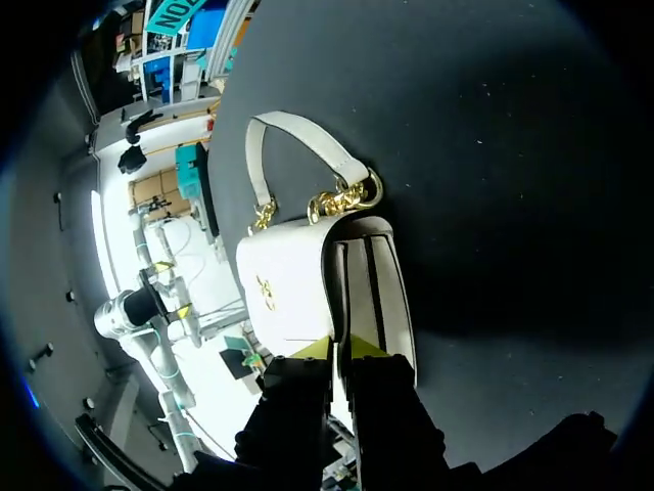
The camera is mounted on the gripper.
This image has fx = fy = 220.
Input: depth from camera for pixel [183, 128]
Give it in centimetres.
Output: From the viewpoint of this photo, pixel [183, 128] is 228.5 centimetres away.
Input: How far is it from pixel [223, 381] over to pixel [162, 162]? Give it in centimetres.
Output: The 3D distance between pixel [223, 381] and pixel [162, 162] comes to 356.7 centimetres.
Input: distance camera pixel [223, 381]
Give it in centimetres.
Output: Pixel [223, 381] lies at roughly 273.8 centimetres from the camera.
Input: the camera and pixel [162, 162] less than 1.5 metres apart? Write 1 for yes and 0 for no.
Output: 0
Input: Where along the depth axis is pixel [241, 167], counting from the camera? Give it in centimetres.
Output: Measured from the camera, pixel [241, 167] is 30.2 centimetres away.
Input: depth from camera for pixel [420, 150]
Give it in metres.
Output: The range from the camera to pixel [420, 150] is 0.085 metres.
